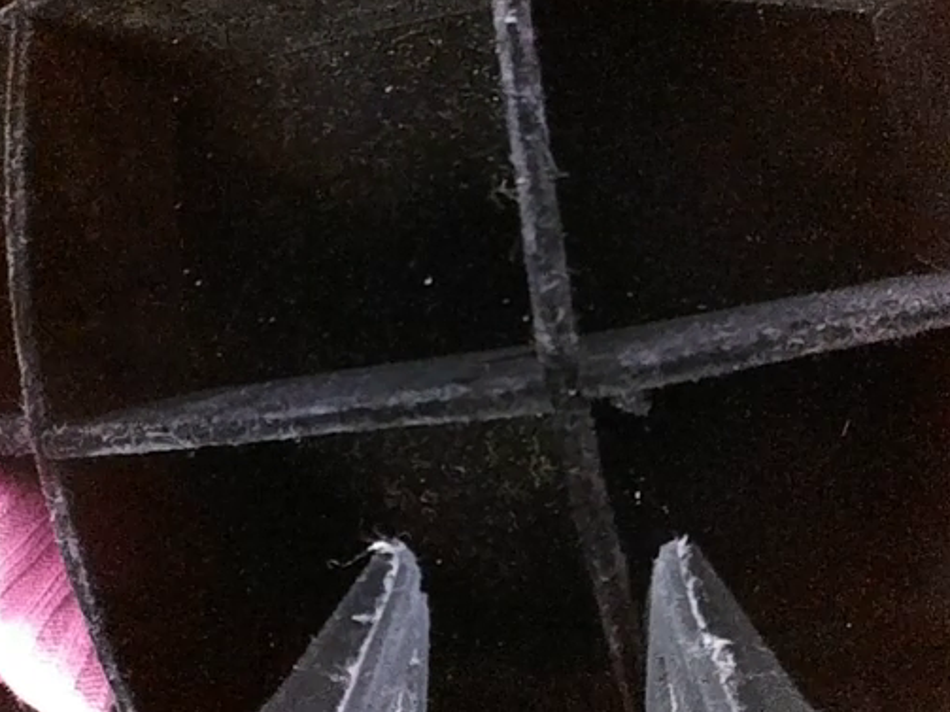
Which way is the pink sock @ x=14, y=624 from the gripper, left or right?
I'd say left.
